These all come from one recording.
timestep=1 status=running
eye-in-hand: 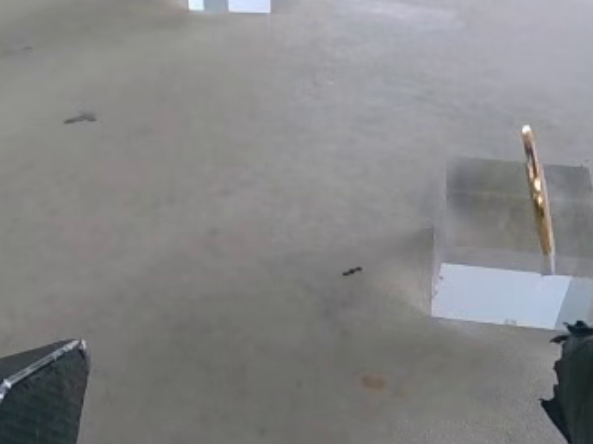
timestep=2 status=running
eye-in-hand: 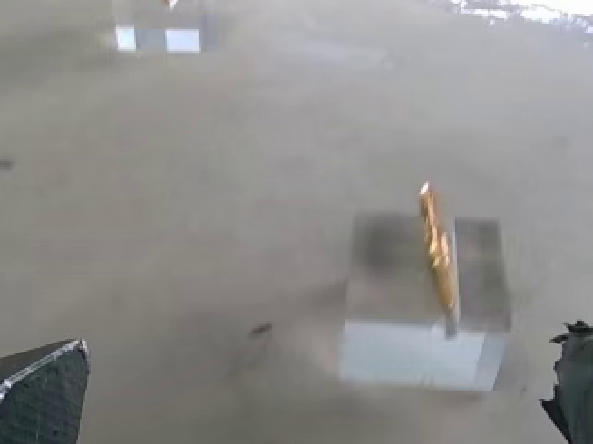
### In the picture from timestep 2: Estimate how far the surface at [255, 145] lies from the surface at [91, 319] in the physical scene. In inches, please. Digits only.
3.1

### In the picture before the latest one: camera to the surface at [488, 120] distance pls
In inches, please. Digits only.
8.3

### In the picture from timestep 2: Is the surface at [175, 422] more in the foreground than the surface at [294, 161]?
yes

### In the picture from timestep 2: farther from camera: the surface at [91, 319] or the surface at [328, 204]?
surface at [328, 204]

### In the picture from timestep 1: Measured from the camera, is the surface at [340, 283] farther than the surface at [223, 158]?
no

